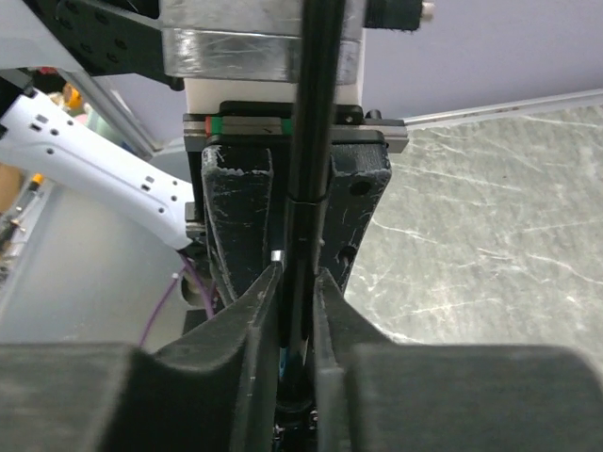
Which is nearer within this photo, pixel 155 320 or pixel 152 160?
pixel 155 320

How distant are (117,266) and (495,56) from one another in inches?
25.83

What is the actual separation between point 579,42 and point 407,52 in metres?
0.236

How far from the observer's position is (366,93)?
0.653 metres

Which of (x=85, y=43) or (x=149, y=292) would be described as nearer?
(x=85, y=43)

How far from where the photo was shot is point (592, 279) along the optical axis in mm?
437

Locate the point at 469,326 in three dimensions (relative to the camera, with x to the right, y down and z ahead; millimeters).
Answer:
(188, 112, 451)

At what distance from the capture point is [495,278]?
1.539ft

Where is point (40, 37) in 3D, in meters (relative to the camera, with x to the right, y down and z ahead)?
(-0.138, -0.100, 0.219)

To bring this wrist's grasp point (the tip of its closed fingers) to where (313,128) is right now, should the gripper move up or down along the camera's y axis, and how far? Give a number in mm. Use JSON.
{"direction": "up", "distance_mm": 39}

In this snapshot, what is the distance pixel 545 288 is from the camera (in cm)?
44.6

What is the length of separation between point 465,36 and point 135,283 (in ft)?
1.969

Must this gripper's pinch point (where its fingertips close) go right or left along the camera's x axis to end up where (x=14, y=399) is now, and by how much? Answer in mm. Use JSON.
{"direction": "left", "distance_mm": 20}

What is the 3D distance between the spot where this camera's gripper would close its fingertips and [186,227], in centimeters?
28.1

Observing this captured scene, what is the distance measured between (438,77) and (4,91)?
21.44 inches

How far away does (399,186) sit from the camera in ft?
1.894

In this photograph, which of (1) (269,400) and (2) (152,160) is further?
(2) (152,160)

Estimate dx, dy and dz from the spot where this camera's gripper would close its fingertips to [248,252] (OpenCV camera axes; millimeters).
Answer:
(-18, -8, 2)

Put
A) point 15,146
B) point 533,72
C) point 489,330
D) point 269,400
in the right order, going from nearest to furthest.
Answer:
1. point 269,400
2. point 15,146
3. point 489,330
4. point 533,72

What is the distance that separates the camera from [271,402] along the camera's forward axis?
10.6 centimetres

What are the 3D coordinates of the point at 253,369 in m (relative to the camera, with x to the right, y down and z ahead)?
(-0.009, 0.027, 0.076)

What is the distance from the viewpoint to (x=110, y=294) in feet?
2.069

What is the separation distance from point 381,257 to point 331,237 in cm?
38.8

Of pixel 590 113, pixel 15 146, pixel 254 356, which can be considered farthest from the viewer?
pixel 590 113

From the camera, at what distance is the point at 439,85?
62.9 centimetres

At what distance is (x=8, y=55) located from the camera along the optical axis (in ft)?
0.808

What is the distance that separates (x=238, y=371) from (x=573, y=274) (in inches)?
19.52
